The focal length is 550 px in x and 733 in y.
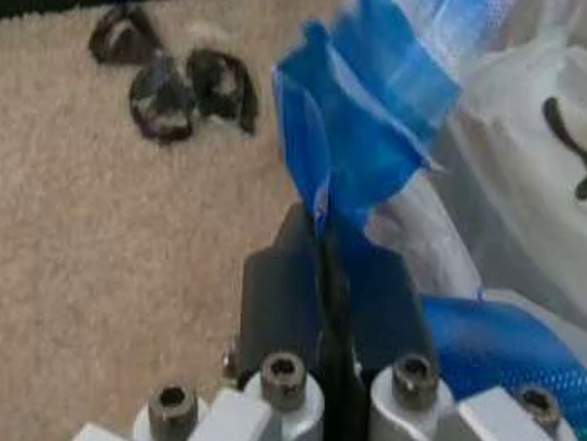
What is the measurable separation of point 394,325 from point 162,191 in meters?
0.374

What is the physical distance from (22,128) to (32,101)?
0.073ft

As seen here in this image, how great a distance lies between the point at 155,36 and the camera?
1.657 feet

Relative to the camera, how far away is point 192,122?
475 mm

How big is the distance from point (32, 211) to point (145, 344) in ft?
0.419

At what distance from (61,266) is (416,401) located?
1.270 ft

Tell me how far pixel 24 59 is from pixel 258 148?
0.220 metres

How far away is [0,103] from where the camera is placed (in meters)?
0.465

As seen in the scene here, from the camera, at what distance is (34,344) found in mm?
395

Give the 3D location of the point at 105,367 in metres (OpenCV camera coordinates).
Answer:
(-0.138, 0.081, 0.396)

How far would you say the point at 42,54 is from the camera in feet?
1.598

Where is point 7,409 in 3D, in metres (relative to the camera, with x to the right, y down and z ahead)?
(-0.202, 0.100, 0.376)

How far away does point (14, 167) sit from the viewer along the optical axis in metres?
0.445

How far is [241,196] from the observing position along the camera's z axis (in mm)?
460

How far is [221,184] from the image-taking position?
462mm

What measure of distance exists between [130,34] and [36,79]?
0.292 ft

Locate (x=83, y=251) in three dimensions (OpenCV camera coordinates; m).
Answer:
(-0.166, 0.018, 0.426)

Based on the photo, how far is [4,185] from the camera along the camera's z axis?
0.438 metres
